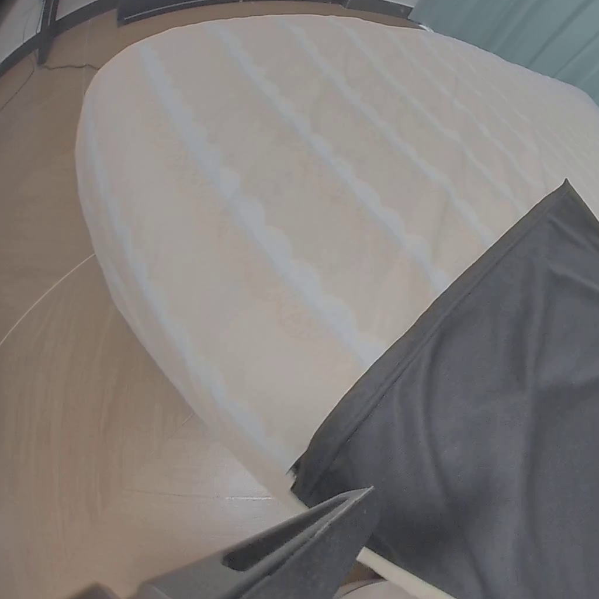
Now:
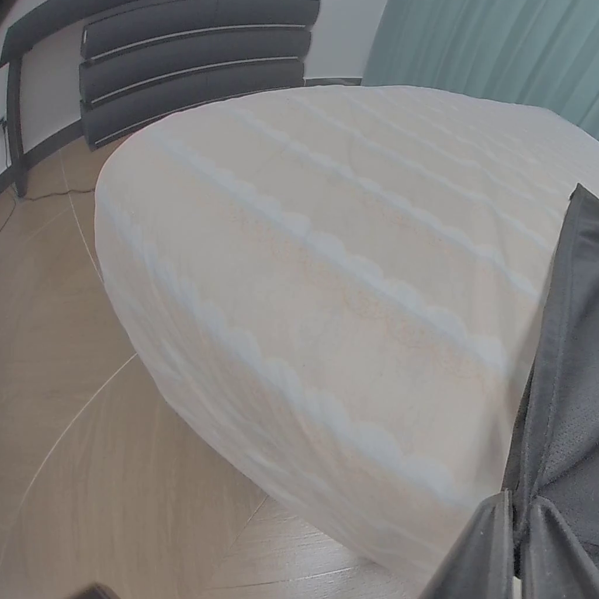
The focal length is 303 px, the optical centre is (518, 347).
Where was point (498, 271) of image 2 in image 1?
[418, 267]
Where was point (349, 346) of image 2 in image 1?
[238, 323]
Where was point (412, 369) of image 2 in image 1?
[288, 358]
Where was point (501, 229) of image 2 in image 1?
[446, 218]
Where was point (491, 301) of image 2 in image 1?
[396, 300]
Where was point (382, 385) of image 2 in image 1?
[258, 368]
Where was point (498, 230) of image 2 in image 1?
[442, 219]
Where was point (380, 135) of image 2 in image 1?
[365, 85]
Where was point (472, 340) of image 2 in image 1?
[357, 340]
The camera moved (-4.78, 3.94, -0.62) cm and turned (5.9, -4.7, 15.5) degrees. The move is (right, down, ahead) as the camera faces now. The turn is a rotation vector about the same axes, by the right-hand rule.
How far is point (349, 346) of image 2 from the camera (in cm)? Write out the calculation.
In image 1: (238, 323)
Lens distortion: too large to triangulate
Depth by eye ≈ 14.0 cm
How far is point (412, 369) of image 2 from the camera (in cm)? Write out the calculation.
In image 1: (288, 358)
Lens distortion: too large to triangulate
Depth by eye ≈ 14.8 cm
